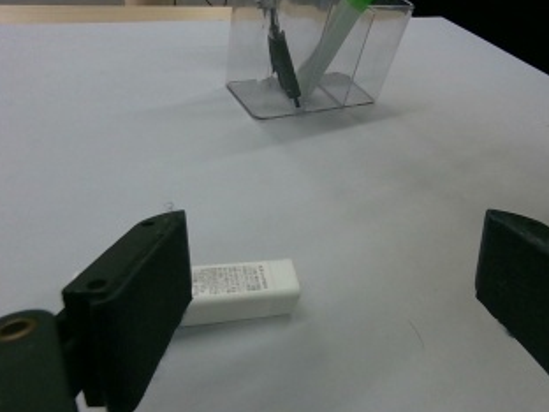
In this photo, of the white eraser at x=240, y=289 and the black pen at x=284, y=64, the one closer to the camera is the white eraser.
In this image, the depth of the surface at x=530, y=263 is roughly 7.4 centimeters.
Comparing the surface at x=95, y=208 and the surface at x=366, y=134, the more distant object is the surface at x=366, y=134.
